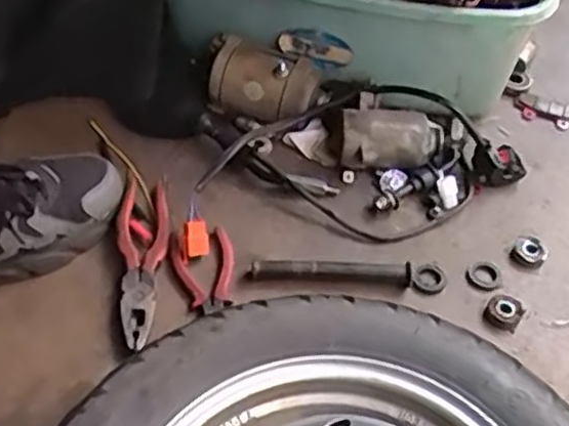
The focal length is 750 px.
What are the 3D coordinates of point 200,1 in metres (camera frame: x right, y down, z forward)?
(-0.087, -0.220, 0.779)

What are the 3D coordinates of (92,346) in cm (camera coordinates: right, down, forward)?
(-15.8, 11.1, 62.5)

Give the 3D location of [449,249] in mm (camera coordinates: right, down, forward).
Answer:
(161, 35, 722)

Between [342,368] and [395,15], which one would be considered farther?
[395,15]

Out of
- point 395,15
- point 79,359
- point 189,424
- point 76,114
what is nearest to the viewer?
point 189,424

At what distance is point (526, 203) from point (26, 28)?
1.783 feet

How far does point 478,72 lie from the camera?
2.642 ft

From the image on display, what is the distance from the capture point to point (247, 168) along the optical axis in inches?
30.10

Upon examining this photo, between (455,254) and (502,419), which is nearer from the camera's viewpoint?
(502,419)

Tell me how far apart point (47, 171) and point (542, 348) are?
46.7 cm

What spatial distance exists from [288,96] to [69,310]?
0.309 m

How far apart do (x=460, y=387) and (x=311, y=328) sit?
11.1 centimetres

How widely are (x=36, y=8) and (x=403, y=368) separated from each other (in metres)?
0.325

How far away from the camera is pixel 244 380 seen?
500 mm

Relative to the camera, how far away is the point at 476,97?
0.858 m

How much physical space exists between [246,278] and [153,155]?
0.626ft

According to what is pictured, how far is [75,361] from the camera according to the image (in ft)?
2.018

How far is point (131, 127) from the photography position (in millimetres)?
802

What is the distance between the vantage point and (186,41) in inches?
33.51

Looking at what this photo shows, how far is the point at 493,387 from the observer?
0.505m

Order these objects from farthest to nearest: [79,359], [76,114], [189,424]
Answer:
[76,114] > [79,359] > [189,424]

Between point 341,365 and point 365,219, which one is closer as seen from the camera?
point 341,365

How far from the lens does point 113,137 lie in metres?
0.798
